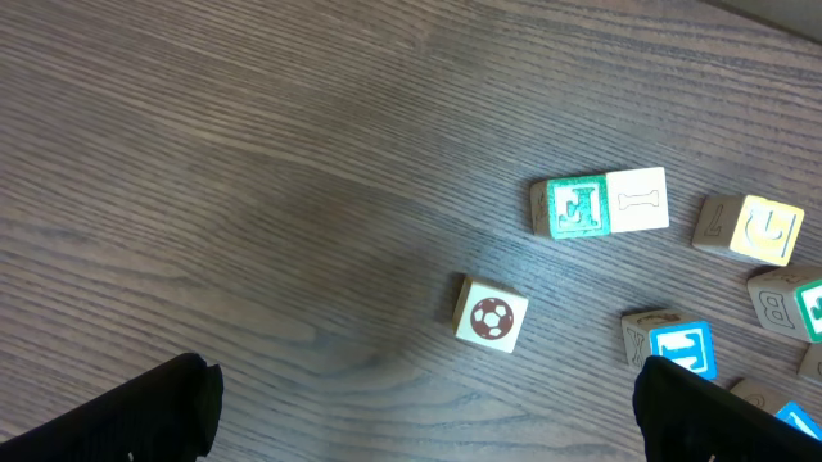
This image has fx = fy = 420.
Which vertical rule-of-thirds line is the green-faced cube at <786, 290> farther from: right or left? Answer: Left
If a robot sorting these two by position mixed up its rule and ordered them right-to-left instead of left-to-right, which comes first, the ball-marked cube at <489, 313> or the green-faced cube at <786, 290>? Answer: The green-faced cube
